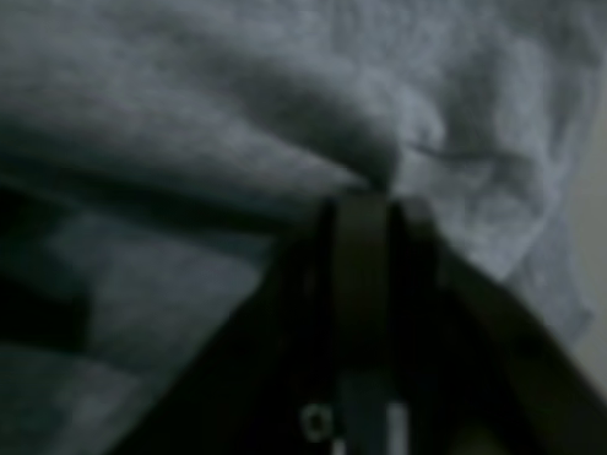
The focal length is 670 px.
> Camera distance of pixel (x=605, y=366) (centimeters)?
It's about 23.6 centimeters away.
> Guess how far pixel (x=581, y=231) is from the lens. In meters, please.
It's roughly 0.223 meters from the lens.
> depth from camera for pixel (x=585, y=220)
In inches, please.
8.8 inches from the camera.
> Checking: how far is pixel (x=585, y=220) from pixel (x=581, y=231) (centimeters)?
approx 0.4 centimeters
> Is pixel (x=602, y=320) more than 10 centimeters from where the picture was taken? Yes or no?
yes
